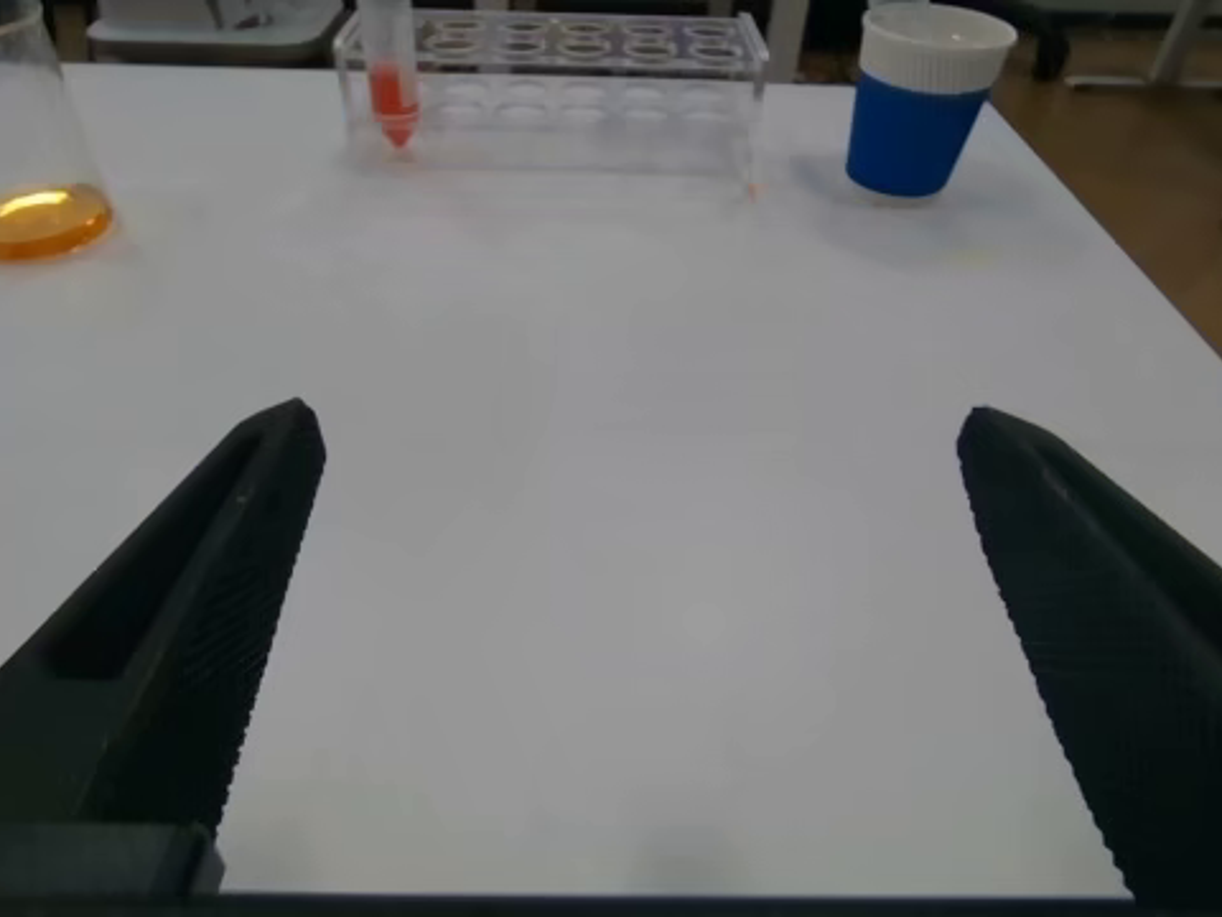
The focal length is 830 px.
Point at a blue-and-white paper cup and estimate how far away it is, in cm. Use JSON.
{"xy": [933, 47], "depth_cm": 41.2}
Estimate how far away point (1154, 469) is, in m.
0.33
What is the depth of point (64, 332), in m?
0.38
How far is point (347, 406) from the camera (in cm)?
34.6
